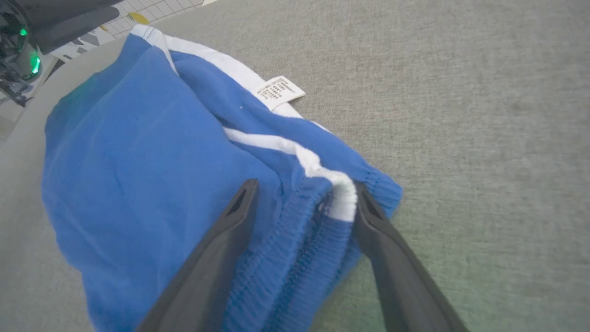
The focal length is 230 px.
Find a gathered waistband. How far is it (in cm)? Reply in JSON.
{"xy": [295, 240], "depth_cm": 8.7}
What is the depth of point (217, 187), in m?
0.118
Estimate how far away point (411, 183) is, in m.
0.101
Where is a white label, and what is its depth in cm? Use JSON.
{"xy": [279, 90], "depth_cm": 14.6}
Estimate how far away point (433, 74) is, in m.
0.117
